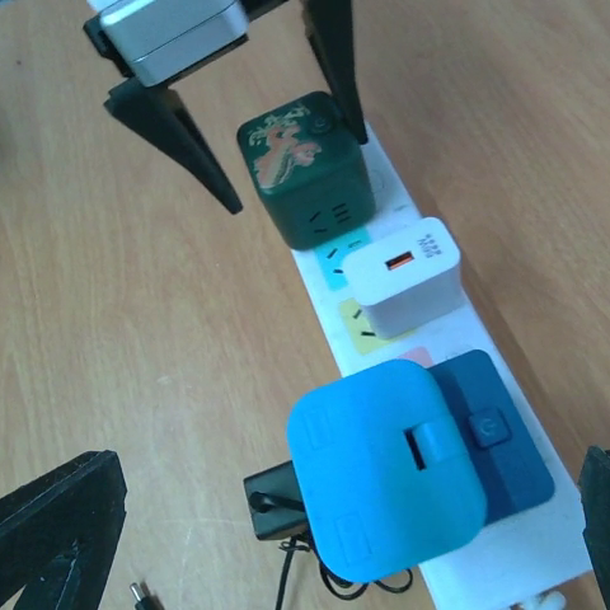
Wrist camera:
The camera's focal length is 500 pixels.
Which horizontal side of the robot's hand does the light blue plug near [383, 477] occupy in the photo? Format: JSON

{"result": "right"}

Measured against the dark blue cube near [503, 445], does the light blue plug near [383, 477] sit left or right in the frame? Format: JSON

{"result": "left"}

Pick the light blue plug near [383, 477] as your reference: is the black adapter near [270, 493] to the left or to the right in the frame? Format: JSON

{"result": "left"}

